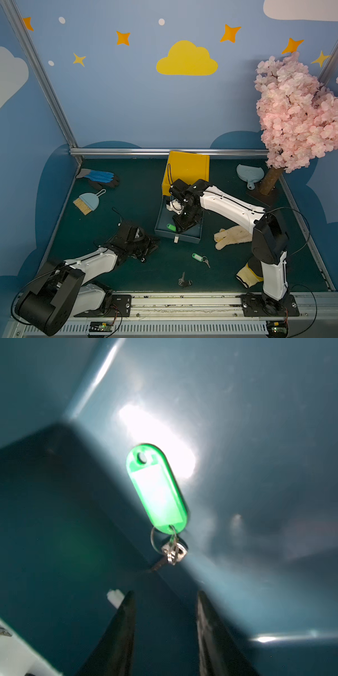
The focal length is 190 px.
1. For alignment with the green tag near 158,490, what lateral step should the arm take (mm)?
Maybe 3 mm left.
2. Along the approach axis, how far is the green tag near 158,490 ahead of the jaws (mm)?
Something like 46 mm.
3. in gripper-cam coordinates, is the green tag near 158,490 an up move or a down move?
The answer is up.
